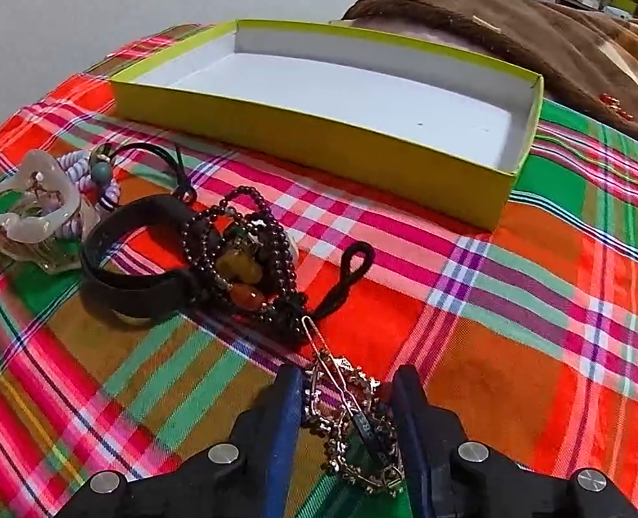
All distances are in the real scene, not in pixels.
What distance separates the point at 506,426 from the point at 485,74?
0.242 metres

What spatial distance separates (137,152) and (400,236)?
171 millimetres

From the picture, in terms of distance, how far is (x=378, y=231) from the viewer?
0.560 ft

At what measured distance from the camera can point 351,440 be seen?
11.1 cm

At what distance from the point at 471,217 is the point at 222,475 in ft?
0.479

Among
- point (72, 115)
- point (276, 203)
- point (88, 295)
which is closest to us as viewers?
point (88, 295)

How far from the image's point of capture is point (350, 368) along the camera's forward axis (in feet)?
0.406

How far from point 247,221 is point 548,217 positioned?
14.4cm

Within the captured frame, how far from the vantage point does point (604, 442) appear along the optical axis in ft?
0.326

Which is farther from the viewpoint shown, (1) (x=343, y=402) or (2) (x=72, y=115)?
(2) (x=72, y=115)

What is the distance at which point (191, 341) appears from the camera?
0.139 m

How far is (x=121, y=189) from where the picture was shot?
202 millimetres

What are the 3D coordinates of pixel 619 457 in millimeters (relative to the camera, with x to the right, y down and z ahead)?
(103, 67, 95)

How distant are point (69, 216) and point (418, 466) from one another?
15.7 centimetres

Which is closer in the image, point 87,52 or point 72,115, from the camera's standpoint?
point 72,115

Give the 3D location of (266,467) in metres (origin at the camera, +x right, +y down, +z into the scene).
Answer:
(-0.011, 0.041, 0.071)

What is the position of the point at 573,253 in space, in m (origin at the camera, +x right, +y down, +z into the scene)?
(0.119, -0.004, 0.158)

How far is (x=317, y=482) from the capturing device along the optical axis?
0.104 metres

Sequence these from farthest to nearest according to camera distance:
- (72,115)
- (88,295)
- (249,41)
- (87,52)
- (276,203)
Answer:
1. (87,52)
2. (249,41)
3. (72,115)
4. (276,203)
5. (88,295)

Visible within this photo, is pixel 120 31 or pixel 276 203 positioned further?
pixel 120 31

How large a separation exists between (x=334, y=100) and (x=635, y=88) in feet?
1.563

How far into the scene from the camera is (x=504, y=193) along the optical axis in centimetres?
15.1

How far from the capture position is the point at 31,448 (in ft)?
0.349
